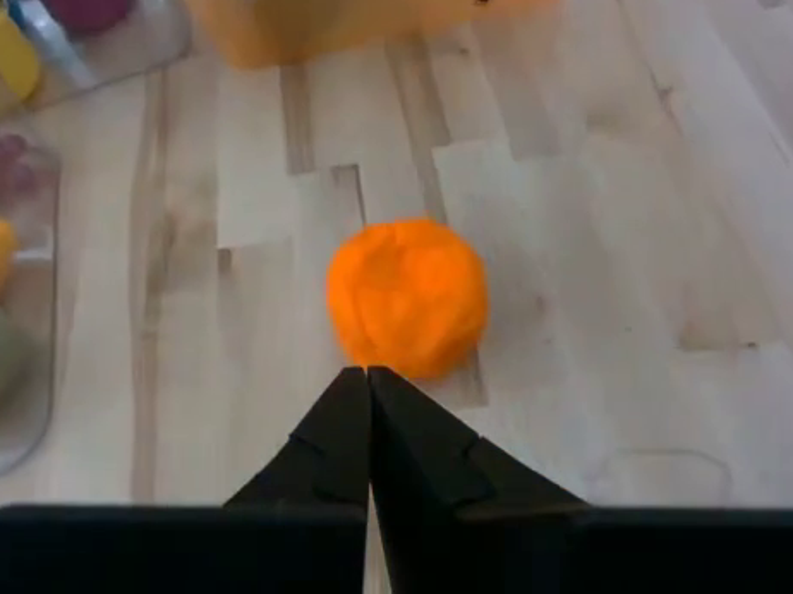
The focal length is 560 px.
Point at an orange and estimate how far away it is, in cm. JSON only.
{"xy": [407, 297], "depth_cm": 22.9}
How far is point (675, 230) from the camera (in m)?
0.276
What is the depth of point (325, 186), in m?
0.331
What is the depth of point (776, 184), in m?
0.277
